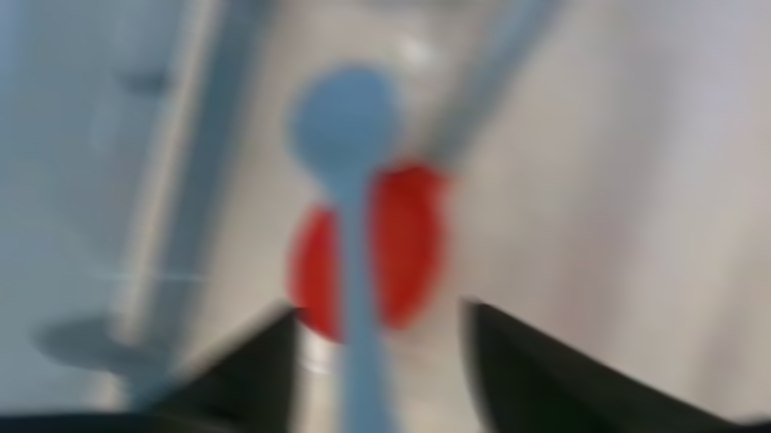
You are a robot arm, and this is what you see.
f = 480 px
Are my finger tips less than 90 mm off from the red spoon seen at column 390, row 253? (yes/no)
No.
